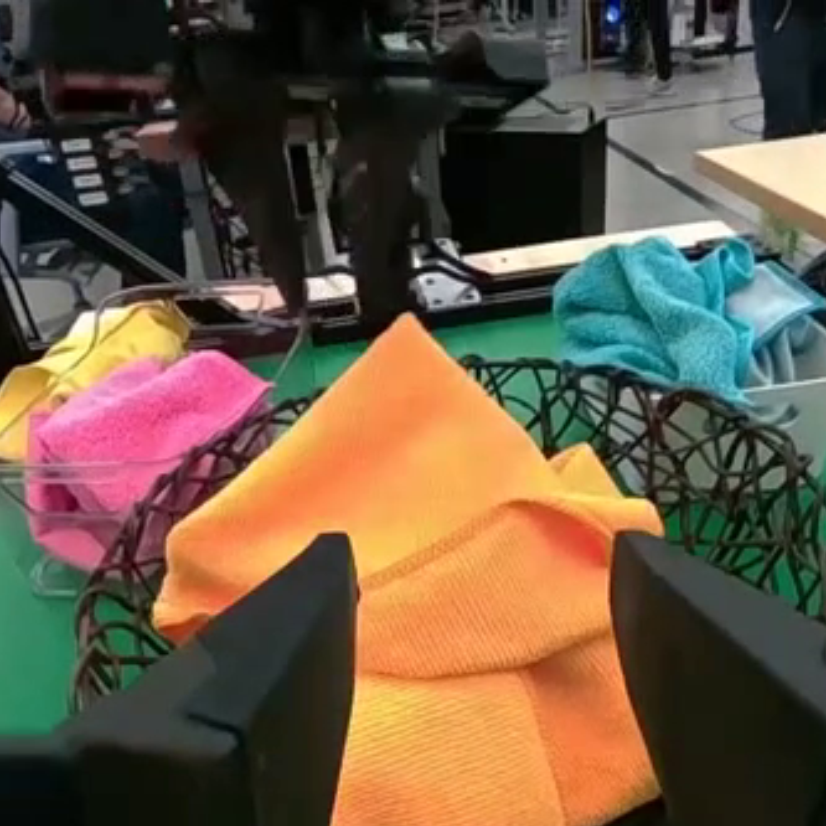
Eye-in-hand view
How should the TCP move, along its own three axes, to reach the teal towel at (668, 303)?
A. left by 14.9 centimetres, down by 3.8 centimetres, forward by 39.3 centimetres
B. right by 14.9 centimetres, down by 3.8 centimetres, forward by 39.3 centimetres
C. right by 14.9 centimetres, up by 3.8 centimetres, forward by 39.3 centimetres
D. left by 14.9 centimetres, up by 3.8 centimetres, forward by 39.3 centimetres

B

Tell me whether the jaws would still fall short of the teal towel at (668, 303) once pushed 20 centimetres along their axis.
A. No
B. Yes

B

